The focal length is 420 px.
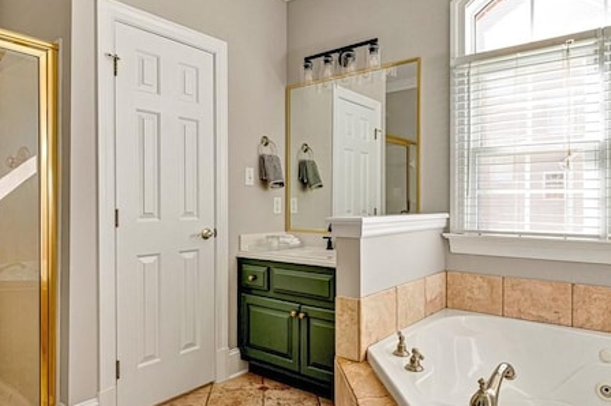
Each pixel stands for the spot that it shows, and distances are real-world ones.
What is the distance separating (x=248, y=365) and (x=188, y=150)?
1.47 metres

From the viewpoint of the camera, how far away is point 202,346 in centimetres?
260

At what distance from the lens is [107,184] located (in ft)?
7.02

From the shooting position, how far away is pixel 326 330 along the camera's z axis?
232 cm

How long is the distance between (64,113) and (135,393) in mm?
1463

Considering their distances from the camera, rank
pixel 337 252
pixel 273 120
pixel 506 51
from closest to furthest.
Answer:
pixel 337 252, pixel 506 51, pixel 273 120

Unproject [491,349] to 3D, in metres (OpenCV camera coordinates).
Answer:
(0.88, 0.69, 1.95)

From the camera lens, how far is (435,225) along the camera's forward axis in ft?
7.38

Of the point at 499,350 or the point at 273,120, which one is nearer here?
the point at 499,350

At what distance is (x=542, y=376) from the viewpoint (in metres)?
1.82

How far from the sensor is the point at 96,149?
2108 mm

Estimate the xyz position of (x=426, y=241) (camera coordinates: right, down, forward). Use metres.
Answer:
(0.63, 0.20, 2.18)

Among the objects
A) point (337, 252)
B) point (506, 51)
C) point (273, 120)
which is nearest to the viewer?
point (337, 252)

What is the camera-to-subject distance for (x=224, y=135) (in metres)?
2.70

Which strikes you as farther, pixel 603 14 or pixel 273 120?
pixel 273 120

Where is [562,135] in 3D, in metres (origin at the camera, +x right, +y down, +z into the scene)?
(1.26, -0.33, 2.00)

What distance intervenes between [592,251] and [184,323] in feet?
7.15

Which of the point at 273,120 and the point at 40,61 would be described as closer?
the point at 40,61

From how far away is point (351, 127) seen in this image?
284cm

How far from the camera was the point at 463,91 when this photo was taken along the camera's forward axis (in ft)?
7.56

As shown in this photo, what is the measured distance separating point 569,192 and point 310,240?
5.43ft

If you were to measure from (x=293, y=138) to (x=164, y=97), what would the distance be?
1020mm

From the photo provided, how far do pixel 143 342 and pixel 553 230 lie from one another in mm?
2192
